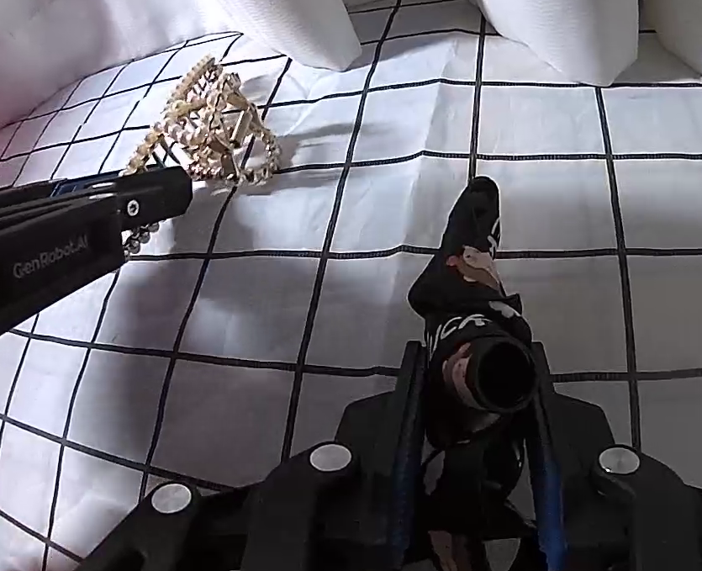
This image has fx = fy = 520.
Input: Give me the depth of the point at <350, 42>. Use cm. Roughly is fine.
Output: 21cm
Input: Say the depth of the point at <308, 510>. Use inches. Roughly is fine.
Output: 3in
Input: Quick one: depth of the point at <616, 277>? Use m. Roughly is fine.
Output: 0.13m
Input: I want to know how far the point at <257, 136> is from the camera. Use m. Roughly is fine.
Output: 0.18m
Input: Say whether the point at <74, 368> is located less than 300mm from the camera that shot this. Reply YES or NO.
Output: YES
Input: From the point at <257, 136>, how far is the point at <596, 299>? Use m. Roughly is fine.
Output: 0.13m
